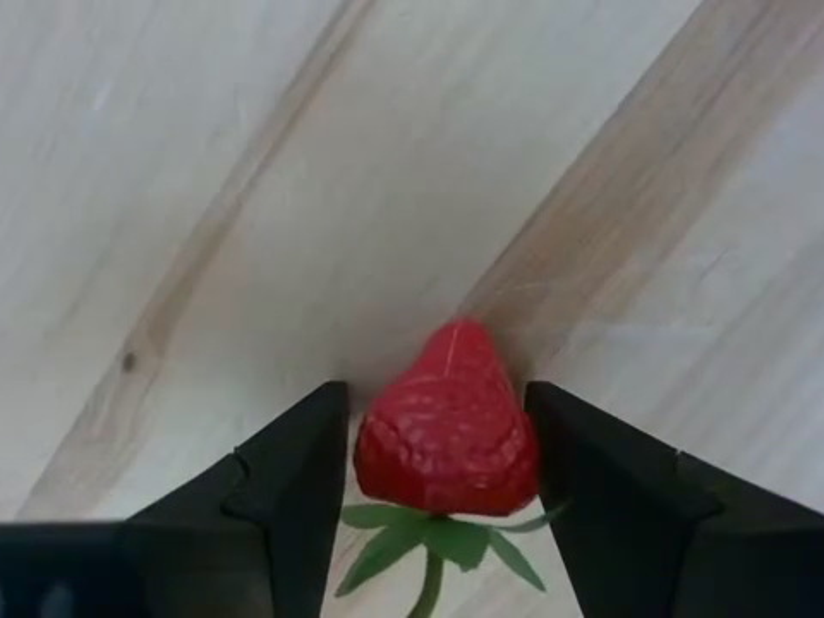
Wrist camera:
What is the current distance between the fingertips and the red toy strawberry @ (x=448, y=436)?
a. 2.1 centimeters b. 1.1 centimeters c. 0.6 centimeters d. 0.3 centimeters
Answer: a
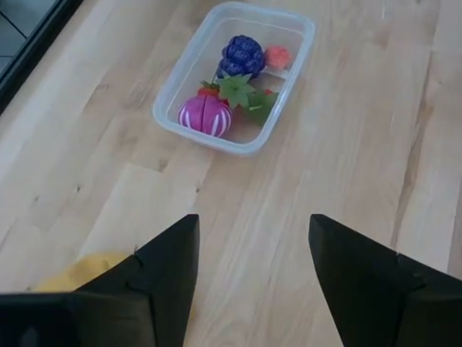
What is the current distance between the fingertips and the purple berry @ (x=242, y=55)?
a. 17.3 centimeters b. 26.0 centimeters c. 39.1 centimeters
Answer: b
